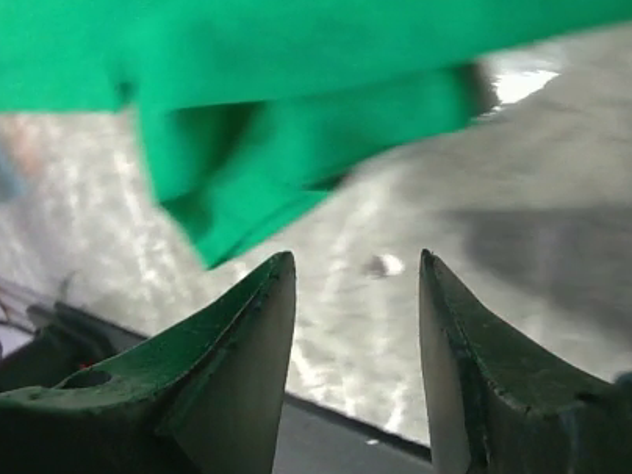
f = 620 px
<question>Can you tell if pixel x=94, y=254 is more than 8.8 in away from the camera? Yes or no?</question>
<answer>Yes.</answer>
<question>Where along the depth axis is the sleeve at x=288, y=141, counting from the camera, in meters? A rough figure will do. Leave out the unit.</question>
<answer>0.16</answer>
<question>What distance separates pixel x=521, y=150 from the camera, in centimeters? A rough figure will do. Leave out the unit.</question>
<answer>12</answer>
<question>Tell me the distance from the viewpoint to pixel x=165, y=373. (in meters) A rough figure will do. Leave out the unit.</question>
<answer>0.08</answer>
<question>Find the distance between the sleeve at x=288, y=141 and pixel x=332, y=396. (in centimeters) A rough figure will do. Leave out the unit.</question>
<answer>12</answer>
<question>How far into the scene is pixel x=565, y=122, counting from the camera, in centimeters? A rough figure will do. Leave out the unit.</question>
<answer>11</answer>
